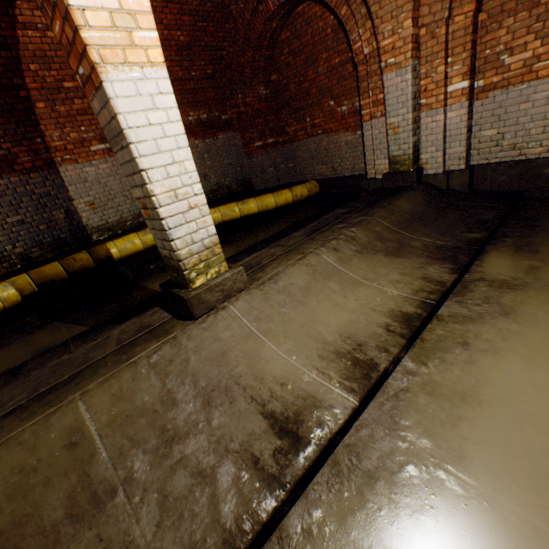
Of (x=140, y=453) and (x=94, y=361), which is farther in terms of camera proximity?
(x=94, y=361)

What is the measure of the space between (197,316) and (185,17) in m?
6.72

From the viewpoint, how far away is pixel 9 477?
1.52 meters

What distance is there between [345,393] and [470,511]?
760mm

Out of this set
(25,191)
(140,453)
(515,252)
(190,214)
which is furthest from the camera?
(25,191)

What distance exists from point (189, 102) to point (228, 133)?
1.29 m

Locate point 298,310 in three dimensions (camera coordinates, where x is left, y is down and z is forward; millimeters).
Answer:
(-219, 331, 2553)

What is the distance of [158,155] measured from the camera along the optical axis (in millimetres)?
2064

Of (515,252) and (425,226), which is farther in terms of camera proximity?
(425,226)

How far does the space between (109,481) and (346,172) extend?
709 cm

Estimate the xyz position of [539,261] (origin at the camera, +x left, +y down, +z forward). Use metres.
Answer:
(-2.72, -0.14, 2.82)

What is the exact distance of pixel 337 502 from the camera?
4.57 ft

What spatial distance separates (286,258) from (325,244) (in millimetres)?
530

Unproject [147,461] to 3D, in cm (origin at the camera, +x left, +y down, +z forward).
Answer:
(74, 110, 161)

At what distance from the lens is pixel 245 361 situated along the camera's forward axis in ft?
6.99

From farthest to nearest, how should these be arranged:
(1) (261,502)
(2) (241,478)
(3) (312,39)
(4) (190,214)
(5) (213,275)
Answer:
(3) (312,39)
(5) (213,275)
(4) (190,214)
(2) (241,478)
(1) (261,502)

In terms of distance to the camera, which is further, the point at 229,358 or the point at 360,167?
the point at 360,167

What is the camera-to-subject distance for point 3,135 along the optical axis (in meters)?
4.89

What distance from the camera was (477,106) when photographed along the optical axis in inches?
173

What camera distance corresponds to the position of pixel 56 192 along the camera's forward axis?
554cm

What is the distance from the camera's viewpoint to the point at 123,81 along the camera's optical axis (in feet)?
6.02

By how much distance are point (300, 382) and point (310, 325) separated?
0.58 meters

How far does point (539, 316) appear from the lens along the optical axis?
7.11ft
